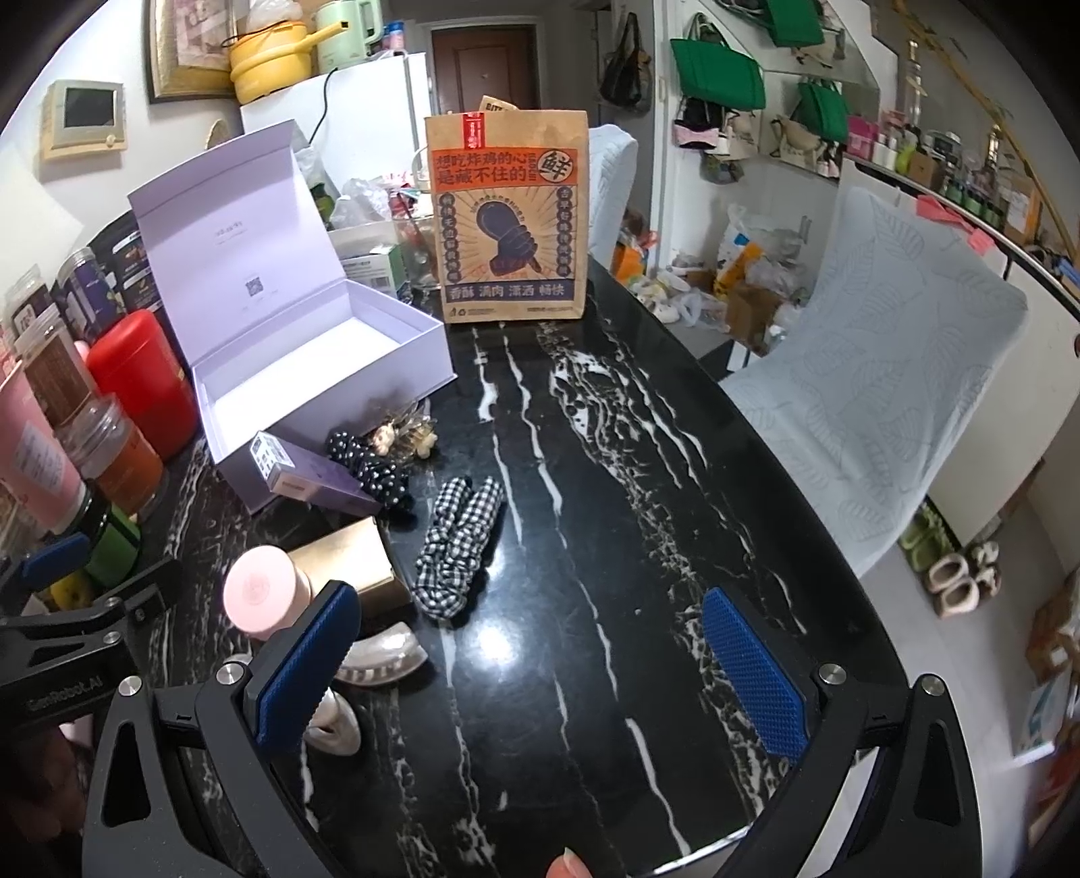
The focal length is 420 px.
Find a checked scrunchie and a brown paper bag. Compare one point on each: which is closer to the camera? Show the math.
Checked scrunchie: pixel (460, 541), depth ≈ 22.9 cm
Brown paper bag: pixel (510, 217), depth ≈ 35.8 cm
Comparison: 22.9 < 35.8
Closer: checked scrunchie
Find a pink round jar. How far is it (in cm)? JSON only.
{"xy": [260, 598], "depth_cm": 17.0}
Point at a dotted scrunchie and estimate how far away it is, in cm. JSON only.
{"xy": [368, 470], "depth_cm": 26.5}
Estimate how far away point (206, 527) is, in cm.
27.2
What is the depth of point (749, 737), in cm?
16.3
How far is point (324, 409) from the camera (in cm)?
29.1
